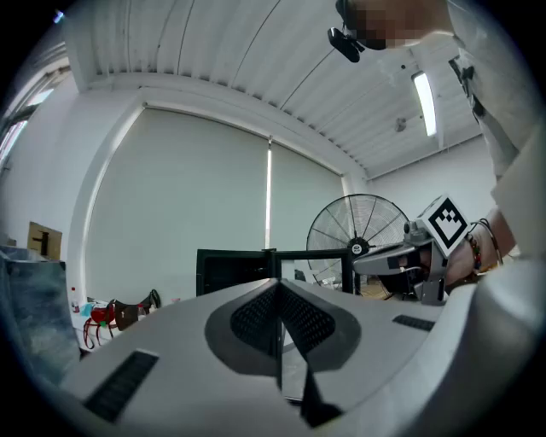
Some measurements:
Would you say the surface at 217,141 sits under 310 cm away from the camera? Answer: Yes.
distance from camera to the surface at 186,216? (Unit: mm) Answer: Approximately 1013 mm.
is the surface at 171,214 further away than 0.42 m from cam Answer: Yes.
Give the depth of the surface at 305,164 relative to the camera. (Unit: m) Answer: Roughly 2.007 m.
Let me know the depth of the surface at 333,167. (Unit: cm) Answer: It's about 233.0 cm away.
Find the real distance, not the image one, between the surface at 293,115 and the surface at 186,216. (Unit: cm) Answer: 198.1 cm
